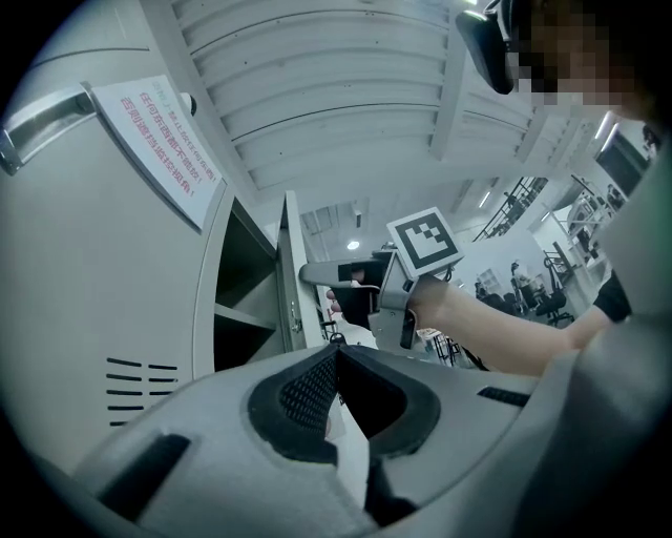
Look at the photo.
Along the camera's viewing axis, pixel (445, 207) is 203.8 inches out.
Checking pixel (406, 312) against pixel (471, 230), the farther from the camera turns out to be pixel (471, 230).
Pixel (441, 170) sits 50.1 inches from the camera.
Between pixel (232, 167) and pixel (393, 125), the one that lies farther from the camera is pixel (393, 125).
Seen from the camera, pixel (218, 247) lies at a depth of 8.3 inches.
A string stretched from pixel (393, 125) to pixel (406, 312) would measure 64.1 inches.
